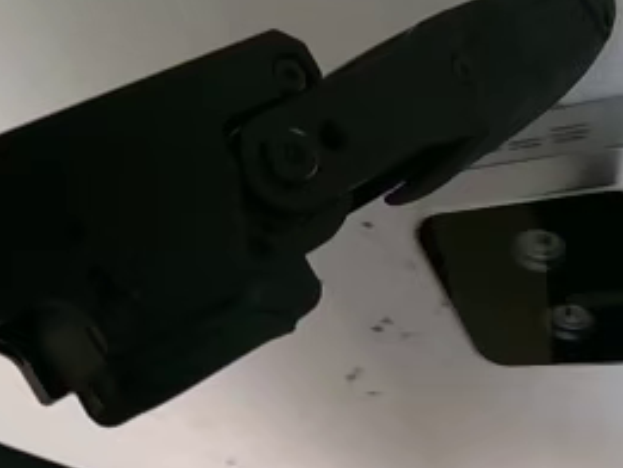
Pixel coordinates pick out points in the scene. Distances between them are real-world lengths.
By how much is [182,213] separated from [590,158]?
81 millimetres

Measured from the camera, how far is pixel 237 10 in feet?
0.546

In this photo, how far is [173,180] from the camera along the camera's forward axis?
0.291 feet

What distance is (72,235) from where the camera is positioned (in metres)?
0.083

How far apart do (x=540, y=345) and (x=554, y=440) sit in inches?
2.44

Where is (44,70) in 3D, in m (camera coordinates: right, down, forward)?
(-0.051, -0.031, 0.192)

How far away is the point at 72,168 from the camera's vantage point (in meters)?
0.084

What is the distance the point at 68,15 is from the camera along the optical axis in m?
0.180

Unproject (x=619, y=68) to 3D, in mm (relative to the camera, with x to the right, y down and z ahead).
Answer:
(48, -26, 149)

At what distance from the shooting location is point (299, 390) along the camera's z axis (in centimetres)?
24.9

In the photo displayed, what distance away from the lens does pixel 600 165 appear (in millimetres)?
146

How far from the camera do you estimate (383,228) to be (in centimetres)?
19.3

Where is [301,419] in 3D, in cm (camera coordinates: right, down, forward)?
(-0.3, 5.2, 26.0)

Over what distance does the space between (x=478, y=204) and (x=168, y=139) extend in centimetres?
7.8

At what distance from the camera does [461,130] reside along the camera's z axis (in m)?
0.107
